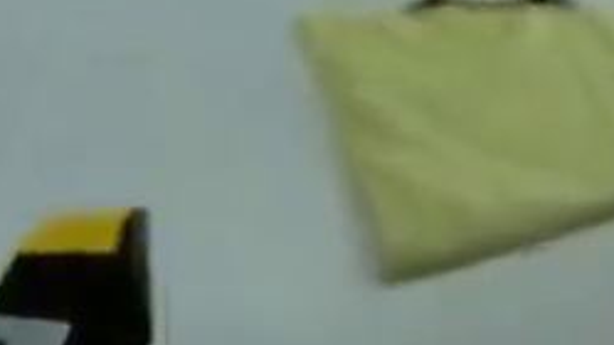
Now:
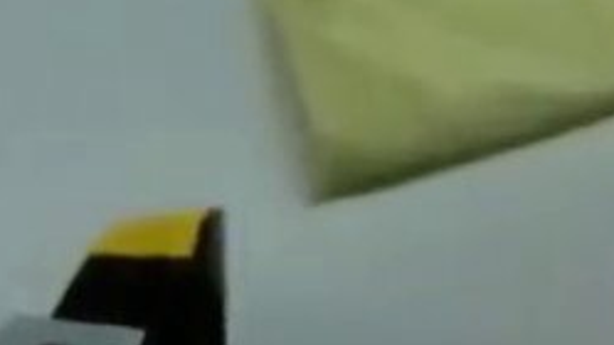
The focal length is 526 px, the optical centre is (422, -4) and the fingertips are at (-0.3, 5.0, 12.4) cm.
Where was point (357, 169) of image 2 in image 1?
[410, 262]
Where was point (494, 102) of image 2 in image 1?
[519, 212]
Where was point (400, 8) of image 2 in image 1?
[447, 136]
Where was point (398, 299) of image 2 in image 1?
out of view
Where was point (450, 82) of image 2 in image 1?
[485, 198]
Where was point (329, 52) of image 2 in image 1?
[390, 180]
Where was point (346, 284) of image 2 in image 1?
[397, 342]
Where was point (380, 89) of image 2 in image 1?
[430, 207]
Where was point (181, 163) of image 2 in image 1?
[248, 246]
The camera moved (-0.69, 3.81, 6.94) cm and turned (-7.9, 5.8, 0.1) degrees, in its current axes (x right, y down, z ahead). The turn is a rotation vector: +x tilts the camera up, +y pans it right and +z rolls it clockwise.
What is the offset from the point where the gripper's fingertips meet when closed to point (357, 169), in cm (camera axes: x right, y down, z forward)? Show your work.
In image 1: (410, 262)
Lens distortion: too large to triangulate
Depth ≈ 19.4 cm
Right of the camera ≈ -2.5 cm
Down from the camera ≈ 6.7 cm
From the fingertips = (right, down, depth) − fingertips = (-2.5, 6.7, 19.4) − (-0.3, 5.0, 12.4) = (-2.2, 1.7, 7.0) cm
Is that point where the fingertips would close? no
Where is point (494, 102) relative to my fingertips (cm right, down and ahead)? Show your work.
In image 1: (519, 212)
Lens distortion: too large to triangulate
Depth ≈ 23.8 cm
Right of the camera = (x − centre x) × depth ÷ focal length = (494 − 422) × 23.8 ÷ 526 = 3.3 cm
Down from the camera = (y − centre y) × depth ÷ focal length = (102 − (-4)) × 23.8 ÷ 526 = 4.8 cm
From the fingertips = (right, down, depth) − fingertips = (3.3, 4.8, 23.8) − (-0.3, 5.0, 12.4) = (3.6, -0.2, 11.4) cm
Is that point where the fingertips would close? no
